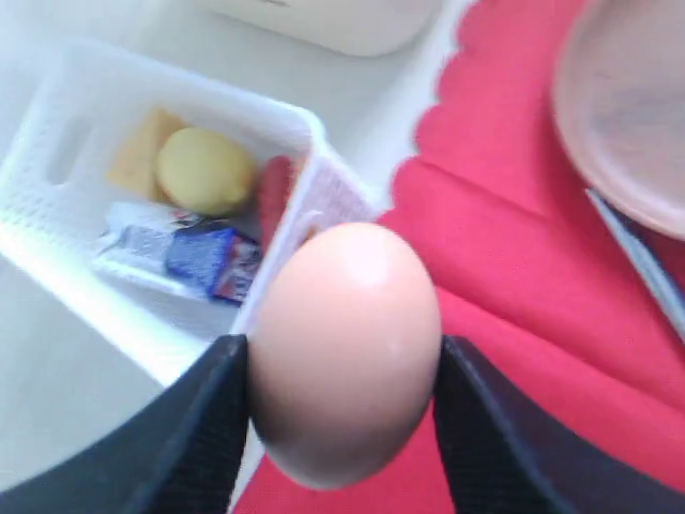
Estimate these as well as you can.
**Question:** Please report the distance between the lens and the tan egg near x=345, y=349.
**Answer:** 9.9cm.

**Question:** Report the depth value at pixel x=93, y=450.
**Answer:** 7.2cm.

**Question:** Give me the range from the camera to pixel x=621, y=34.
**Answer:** 26.9cm.

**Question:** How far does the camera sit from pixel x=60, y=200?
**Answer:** 36.9cm.

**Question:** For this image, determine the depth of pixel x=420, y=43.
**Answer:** 33.1cm.

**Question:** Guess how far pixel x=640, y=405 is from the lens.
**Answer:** 23.6cm.

